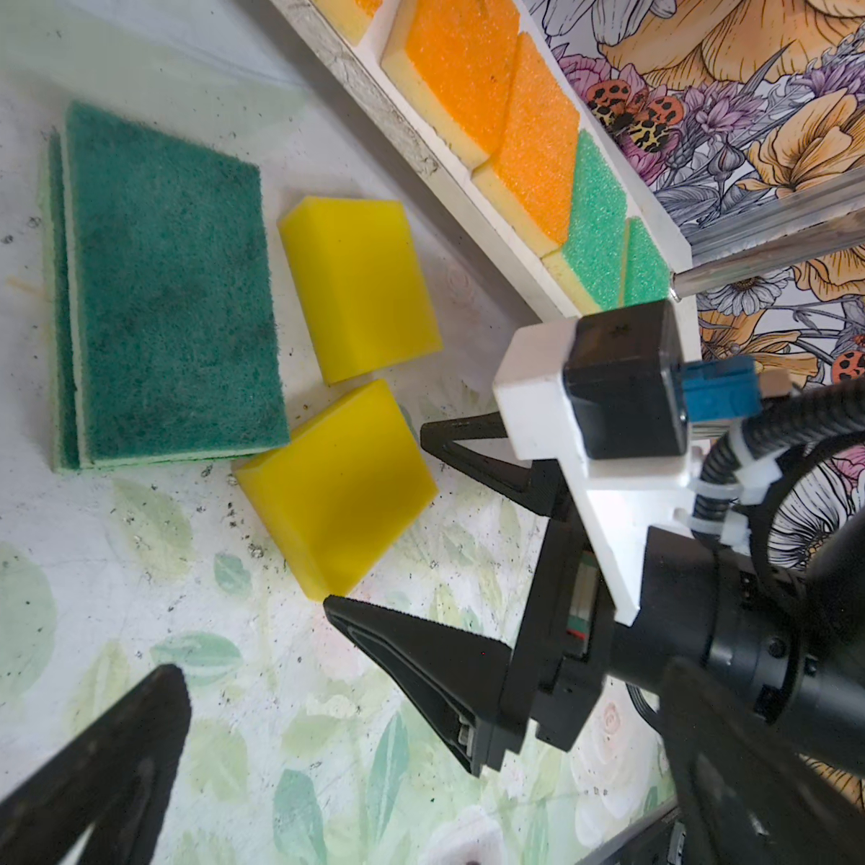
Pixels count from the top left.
### Scrolling through this picture from its upper end, which of the dark green sponge at pixel (173, 326) or the yellow foam sponge at pixel (336, 491) do you come across first?
the dark green sponge

### Facing the camera, which way do I nudge the orange sponge at pixel (524, 178) so it gets nearer the dark green sponge at pixel (173, 326), my left or right?
right

### If two balls were rolled at equal speed straight from the camera, one to the orange sponge at pixel (524, 178) and one to the dark green sponge at pixel (173, 326), which object would be hit first, the orange sponge at pixel (524, 178) or the dark green sponge at pixel (173, 326)?
the dark green sponge

### To give the orange sponge at pixel (524, 178) more sideways clearance from the dark green sponge at pixel (173, 326), which way should the orange sponge at pixel (524, 178) be slid in the image, right or left?
right

### Suppose the dark green sponge at pixel (173, 326) and the orange sponge at pixel (524, 178) traded spots. Would the dark green sponge at pixel (173, 326) then be nearer the camera than the orange sponge at pixel (524, 178)?
no

### If the image is covered over from the top downward, is the dark green sponge at pixel (173, 326) hidden before the orange sponge at pixel (524, 178)?
no

